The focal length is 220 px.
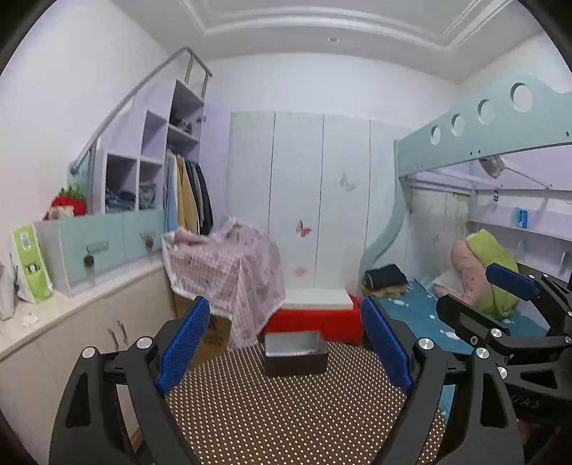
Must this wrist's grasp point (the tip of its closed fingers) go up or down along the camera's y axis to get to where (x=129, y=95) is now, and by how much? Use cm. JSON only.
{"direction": "up", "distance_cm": 78.3}

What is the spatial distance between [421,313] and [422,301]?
0.670ft

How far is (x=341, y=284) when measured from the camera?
1.833 meters

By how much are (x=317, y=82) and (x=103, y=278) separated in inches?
83.05

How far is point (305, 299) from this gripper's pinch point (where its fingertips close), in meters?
1.537

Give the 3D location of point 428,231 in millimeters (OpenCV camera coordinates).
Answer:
(1265, -80, 1686)

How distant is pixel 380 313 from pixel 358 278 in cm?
182.8

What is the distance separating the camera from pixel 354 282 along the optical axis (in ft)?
5.969

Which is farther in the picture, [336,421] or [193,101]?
[193,101]

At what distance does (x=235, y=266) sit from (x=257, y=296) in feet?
1.005

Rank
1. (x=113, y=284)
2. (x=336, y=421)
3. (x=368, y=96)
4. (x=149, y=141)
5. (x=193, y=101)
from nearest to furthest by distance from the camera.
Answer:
1. (x=336, y=421)
2. (x=113, y=284)
3. (x=149, y=141)
4. (x=193, y=101)
5. (x=368, y=96)

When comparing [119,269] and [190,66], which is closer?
[119,269]

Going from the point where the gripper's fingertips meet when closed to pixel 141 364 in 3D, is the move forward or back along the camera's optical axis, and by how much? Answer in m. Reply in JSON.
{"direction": "back", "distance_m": 0.069}

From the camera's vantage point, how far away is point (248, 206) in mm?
1771

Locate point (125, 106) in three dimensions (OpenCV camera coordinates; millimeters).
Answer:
(-1177, -969, 1060)

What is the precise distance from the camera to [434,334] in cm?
96.0

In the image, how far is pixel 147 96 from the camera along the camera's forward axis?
3.576 feet

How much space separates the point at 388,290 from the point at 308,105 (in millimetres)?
1633

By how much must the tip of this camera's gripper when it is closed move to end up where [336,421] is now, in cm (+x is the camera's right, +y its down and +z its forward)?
(9.4, 30.7, 17.6)

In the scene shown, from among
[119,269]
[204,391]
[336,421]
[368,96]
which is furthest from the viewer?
[368,96]

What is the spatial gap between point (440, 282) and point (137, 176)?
212.2 centimetres

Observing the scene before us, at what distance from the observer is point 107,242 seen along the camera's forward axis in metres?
0.747

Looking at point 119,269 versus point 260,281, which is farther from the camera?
point 260,281

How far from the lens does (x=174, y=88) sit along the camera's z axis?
107.8 cm

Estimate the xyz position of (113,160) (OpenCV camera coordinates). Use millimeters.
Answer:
(-881, -403, 807)

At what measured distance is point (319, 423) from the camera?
1.001ft

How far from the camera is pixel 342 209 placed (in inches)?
68.33
